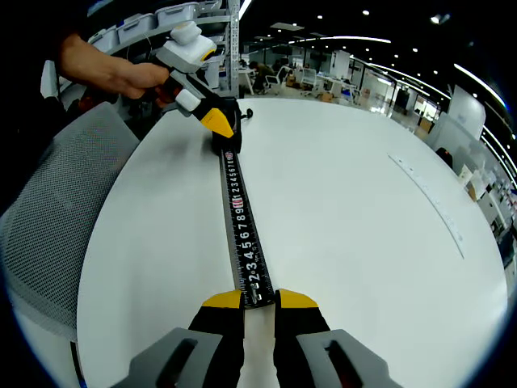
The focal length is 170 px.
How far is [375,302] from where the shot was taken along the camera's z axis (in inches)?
4.55

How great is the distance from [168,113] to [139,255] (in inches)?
21.33

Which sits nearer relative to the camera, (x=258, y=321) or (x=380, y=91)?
(x=258, y=321)

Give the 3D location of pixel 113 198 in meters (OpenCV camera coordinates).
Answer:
(-0.226, -0.012, 0.192)

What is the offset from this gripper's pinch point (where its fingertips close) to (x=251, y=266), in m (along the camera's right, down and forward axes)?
(-0.011, -0.015, 0.002)

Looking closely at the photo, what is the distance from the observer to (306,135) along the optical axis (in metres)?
0.324

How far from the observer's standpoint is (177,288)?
124mm

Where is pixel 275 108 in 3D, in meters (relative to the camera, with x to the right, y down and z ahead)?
(0.046, -0.296, 0.456)

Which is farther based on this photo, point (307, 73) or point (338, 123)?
point (307, 73)

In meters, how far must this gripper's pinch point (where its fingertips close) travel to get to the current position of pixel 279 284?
0.015

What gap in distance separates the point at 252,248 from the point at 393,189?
25.5 cm

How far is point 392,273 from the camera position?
134mm

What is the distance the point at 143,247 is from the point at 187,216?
62 mm

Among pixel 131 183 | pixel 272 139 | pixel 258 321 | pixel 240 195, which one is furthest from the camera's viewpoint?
pixel 272 139

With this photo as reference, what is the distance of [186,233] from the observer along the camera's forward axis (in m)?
0.162

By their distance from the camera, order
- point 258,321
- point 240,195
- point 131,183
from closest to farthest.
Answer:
point 258,321
point 240,195
point 131,183

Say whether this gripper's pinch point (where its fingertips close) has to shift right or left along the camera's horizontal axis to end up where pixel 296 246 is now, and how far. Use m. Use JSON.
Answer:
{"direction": "right", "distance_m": 0.030}

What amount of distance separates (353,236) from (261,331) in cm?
13.4

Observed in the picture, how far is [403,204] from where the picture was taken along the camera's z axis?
0.669 ft

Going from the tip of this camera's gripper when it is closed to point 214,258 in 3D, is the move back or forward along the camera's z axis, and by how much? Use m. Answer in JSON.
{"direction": "forward", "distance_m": 0.021}

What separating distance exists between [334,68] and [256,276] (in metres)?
5.995

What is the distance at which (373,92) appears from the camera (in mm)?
3415

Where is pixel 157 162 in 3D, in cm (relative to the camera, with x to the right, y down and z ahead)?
(-17.9, -7.7, 25.3)

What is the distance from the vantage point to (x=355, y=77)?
3.467 m

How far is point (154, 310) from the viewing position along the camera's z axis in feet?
0.348

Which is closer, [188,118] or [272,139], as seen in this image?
[272,139]

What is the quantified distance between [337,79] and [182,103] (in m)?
5.418
